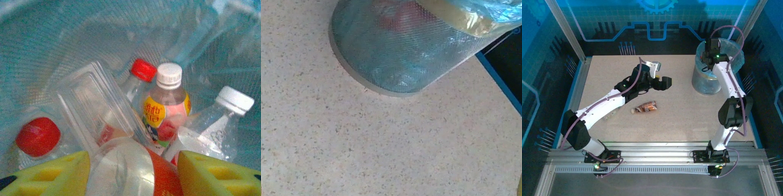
[request] Could you tell me how far to the left or right the bin at (399, 39) is from the fingers (cm)?
[reply] Right: 1.3 centimeters.
[request] Forward distance along the gripper's axis, fingertips to the bin at (399, 39) (cm)?
[reply] 28.5 centimeters.
